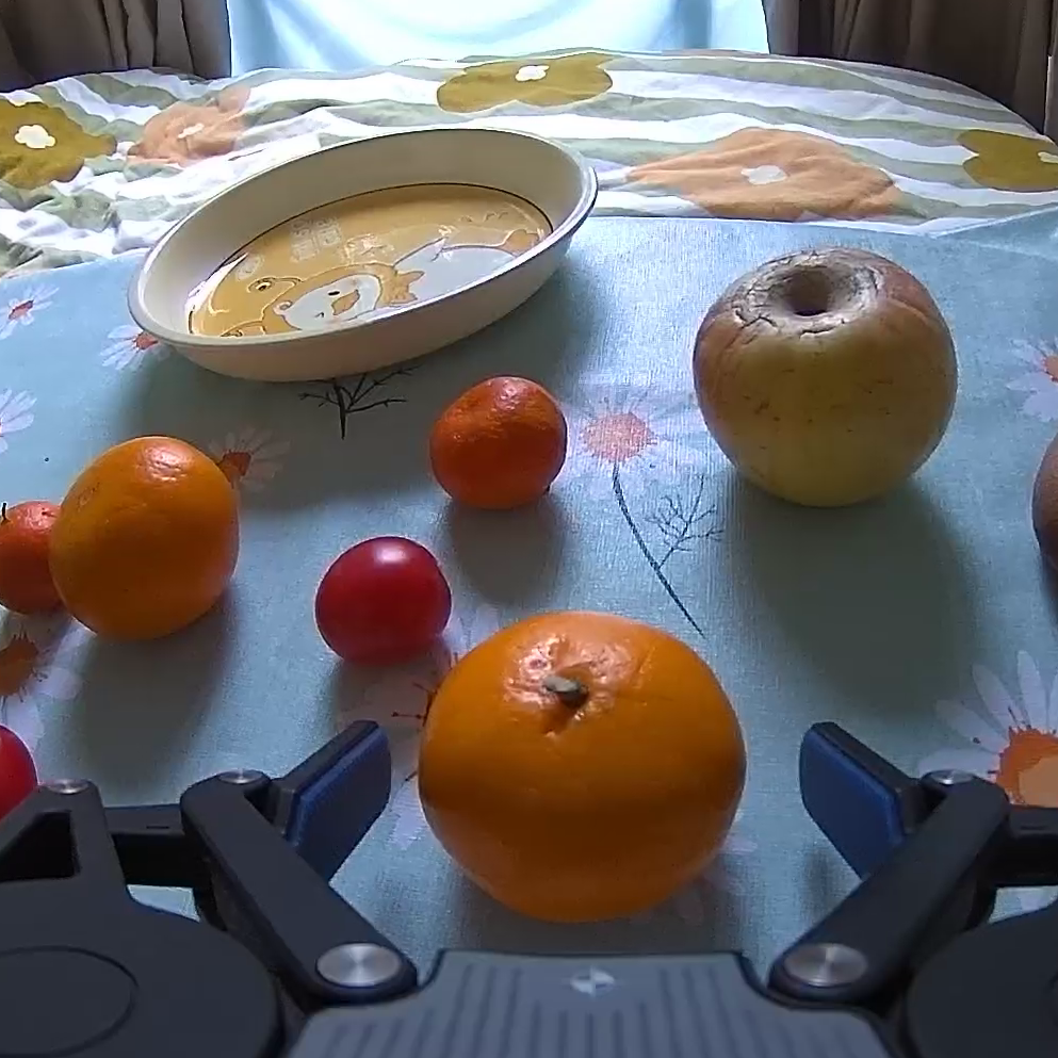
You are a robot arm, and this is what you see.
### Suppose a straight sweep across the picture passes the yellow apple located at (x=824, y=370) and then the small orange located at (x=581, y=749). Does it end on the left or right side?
Left

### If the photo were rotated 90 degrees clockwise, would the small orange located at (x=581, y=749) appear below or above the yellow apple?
Above

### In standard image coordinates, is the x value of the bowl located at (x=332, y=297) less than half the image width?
Yes

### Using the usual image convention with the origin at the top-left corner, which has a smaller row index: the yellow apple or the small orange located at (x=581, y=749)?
The yellow apple

